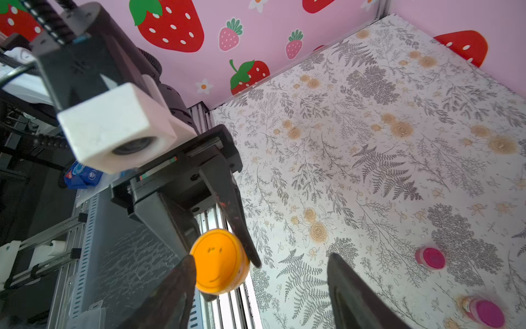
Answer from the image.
[request] For the fingertips to meet the pink jar at x=477, y=307, what sideways, vertical and forward/back shift is required? Use centimetres.
[reply] 35.5 cm right / 24.6 cm down / 11.0 cm forward.
[request] Relative to the TCP, is the pink-lidded pot at x=430, y=256 off to the right? Yes or no?
[reply] Yes.
[request] Is the separation between the orange lid at x=218, y=252 and the tool tip below 5 cm? Yes or no?
[reply] Yes.
[request] how far ahead along the gripper direction is the pink-lidded pot at x=430, y=256
Use centimetres.
[reply] 15.7 cm.
